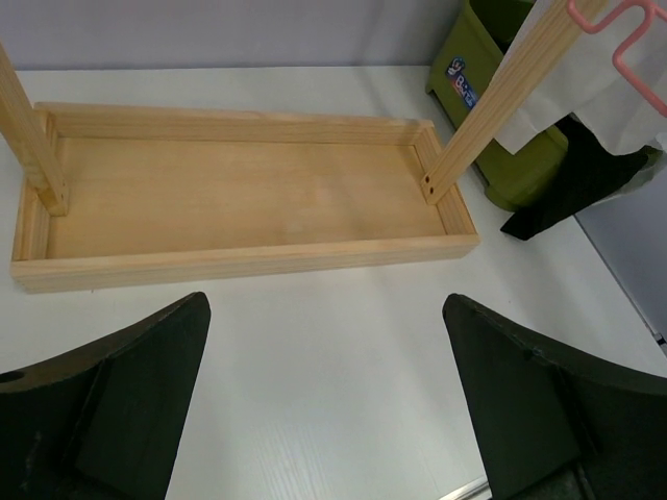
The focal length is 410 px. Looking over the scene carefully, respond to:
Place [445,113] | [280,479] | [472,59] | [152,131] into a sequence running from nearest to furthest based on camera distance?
[280,479], [152,131], [472,59], [445,113]

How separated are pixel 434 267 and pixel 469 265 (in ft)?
0.21

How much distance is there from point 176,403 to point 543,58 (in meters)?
0.48

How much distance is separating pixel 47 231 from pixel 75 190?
70 millimetres

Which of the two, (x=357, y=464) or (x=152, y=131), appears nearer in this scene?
(x=357, y=464)

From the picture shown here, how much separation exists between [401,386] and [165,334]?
0.44m

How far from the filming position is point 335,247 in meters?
0.51

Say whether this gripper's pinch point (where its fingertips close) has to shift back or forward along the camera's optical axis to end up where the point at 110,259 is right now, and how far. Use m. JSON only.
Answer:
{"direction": "forward", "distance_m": 0.275}

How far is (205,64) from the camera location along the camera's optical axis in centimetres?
66.3

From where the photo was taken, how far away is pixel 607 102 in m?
0.48

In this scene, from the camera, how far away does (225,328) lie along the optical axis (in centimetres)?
47.5

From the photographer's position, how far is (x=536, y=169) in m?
0.61

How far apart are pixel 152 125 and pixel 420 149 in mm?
417

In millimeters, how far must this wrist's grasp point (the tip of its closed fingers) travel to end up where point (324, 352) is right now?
361

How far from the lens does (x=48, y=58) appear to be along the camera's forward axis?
56.8 centimetres

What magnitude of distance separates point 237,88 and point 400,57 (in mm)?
344

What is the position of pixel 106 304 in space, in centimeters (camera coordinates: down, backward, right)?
(5.7, -45.1, -25.5)

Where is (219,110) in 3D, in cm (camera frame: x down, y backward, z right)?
(-19.9, -56.4, -16.1)

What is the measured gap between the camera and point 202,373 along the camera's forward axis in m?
0.45

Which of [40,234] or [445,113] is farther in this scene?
[445,113]

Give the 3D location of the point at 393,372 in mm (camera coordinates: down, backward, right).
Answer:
(148, -507, 73)

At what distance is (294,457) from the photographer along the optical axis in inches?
17.00

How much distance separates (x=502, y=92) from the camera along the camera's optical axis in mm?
486

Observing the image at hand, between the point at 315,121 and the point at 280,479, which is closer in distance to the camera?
the point at 280,479

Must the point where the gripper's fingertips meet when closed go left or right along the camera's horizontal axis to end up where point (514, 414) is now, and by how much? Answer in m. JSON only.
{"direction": "right", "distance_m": 0.045}

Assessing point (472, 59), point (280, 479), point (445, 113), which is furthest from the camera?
point (445, 113)

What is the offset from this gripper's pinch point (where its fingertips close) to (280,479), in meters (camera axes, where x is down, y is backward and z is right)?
(0.215, -0.269, -0.054)
